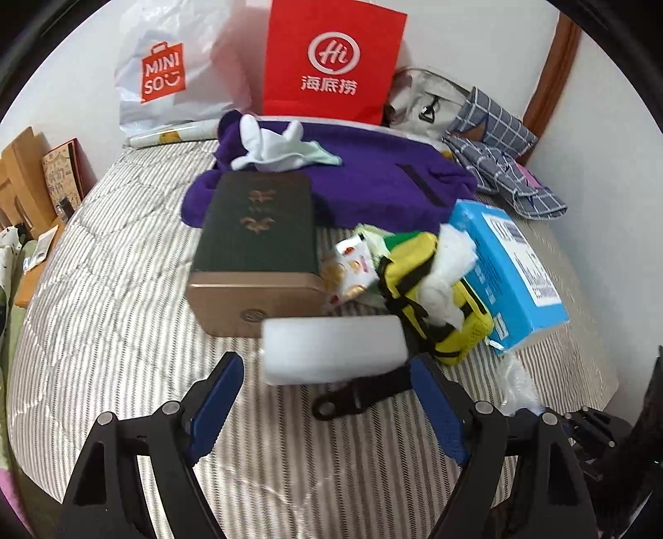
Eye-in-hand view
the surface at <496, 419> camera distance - 2.4 in.
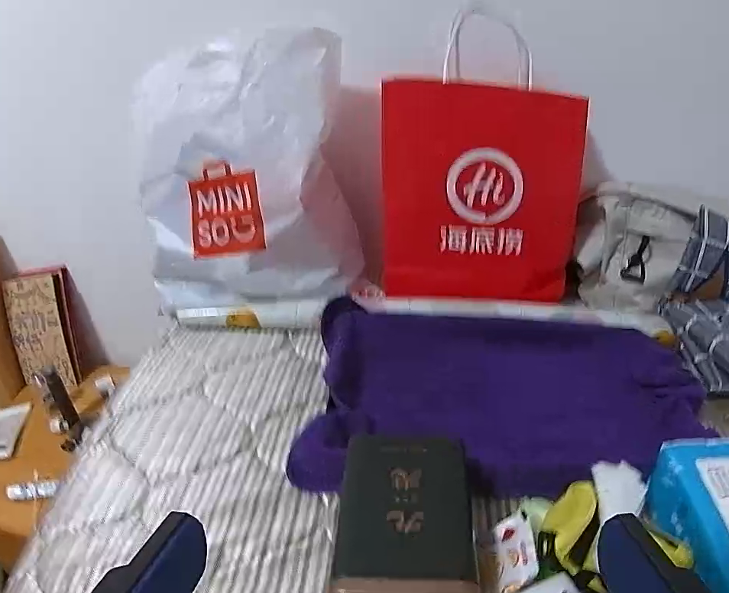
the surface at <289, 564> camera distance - 10.9 in.
